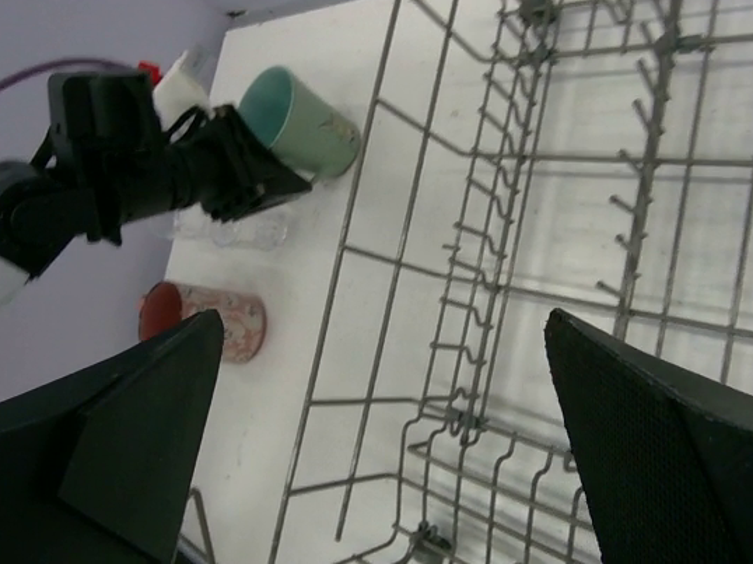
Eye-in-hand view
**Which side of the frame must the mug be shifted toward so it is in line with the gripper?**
right

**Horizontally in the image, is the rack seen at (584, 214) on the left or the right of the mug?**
right

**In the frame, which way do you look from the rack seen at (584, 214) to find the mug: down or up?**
up

